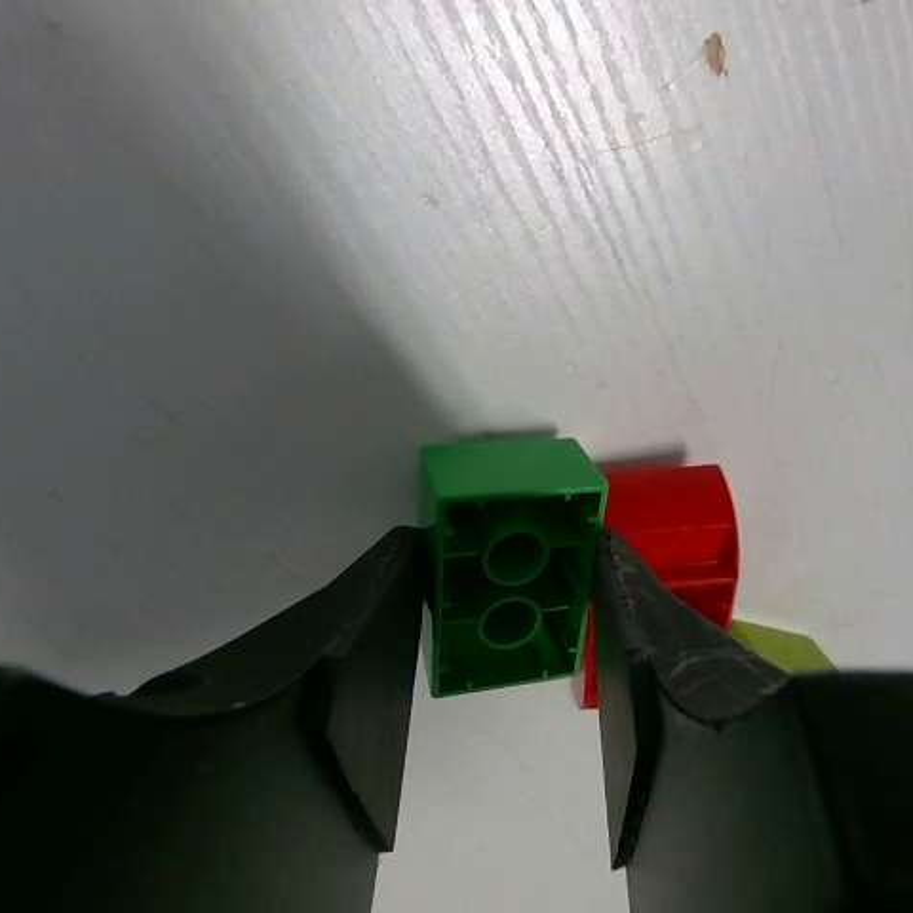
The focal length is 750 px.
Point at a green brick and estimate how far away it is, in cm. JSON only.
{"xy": [514, 508], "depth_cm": 13.5}
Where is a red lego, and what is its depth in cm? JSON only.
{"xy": [674, 514], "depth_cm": 15.2}
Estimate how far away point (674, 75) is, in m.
0.126
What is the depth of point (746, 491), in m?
0.180
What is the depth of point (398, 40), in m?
0.112
